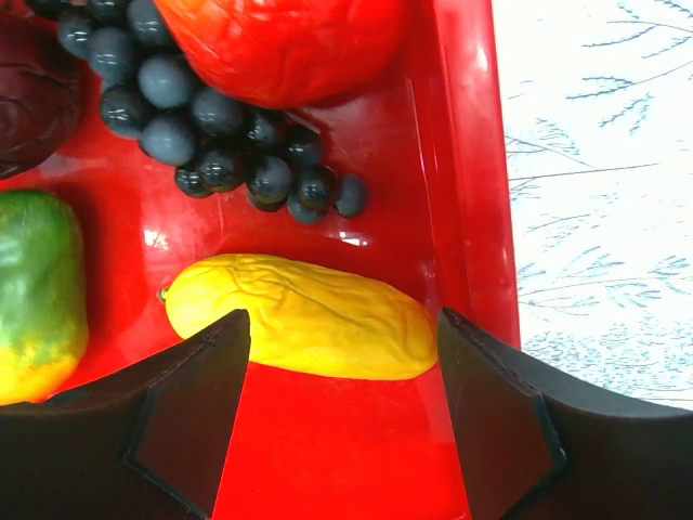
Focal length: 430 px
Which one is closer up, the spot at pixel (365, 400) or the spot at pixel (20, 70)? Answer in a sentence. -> Looking at the spot at pixel (365, 400) and the spot at pixel (20, 70), what sits nearer the lens is the spot at pixel (20, 70).
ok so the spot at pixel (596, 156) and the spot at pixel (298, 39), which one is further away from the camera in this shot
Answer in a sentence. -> In this photo, of the spot at pixel (596, 156) and the spot at pixel (298, 39), the more distant one is the spot at pixel (596, 156).
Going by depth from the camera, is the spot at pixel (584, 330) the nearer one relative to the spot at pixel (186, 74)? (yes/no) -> no
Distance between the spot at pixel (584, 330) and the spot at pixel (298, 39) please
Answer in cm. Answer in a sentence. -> The straight-line distance between the spot at pixel (584, 330) and the spot at pixel (298, 39) is 18.5 cm.
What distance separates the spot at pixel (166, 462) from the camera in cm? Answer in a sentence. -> The camera depth at the spot at pixel (166, 462) is 8.2 cm.
